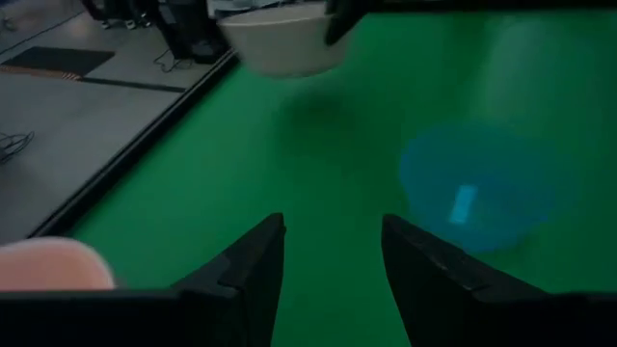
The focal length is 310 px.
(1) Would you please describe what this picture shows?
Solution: A dark gripper with two fingers is held over a green surface, with a translucent blue bowl to the right, a white bowl-like object at the top held by something dark, and a pinkish rounded object partly in view at the lower left.
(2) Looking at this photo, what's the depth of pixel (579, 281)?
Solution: 23cm
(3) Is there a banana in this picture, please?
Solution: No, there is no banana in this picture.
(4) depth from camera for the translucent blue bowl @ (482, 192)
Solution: 29cm
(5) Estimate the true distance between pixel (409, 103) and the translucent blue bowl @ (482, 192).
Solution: 16cm
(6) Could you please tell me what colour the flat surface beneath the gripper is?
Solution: The surface beneath the gripper is green.
